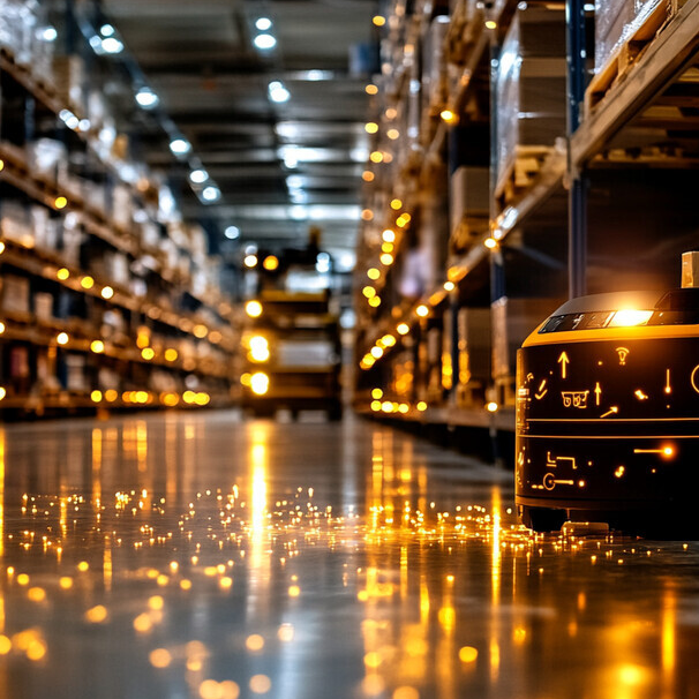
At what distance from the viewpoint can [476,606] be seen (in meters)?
2.00

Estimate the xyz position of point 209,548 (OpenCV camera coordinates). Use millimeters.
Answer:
(-351, 498, 2834)

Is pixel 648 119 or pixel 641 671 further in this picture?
pixel 648 119

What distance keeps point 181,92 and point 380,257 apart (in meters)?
8.45

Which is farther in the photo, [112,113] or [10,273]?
[112,113]

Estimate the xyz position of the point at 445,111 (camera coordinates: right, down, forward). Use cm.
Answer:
(66, -164, 781)

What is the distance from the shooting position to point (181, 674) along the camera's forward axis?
152cm

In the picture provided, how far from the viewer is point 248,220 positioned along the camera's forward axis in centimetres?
3544

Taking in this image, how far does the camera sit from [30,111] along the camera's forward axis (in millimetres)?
14667

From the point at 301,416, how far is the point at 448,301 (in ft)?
48.2

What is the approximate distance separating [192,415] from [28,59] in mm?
11049

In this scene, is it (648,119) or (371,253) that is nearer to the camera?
(648,119)

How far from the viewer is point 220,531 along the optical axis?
3204mm

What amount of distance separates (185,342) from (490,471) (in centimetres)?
2369

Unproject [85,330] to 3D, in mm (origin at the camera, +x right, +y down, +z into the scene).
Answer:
(-4103, -293, 17804)

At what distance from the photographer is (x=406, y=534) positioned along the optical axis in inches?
122

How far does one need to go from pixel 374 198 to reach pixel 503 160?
13.5 meters

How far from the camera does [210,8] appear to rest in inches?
721

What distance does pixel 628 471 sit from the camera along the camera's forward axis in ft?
9.47

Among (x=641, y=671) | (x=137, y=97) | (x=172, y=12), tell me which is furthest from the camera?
(x=137, y=97)

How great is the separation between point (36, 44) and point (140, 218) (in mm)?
7575

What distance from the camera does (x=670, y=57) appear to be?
3215 mm

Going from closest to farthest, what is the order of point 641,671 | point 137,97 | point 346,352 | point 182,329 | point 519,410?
point 641,671 → point 519,410 → point 137,97 → point 182,329 → point 346,352
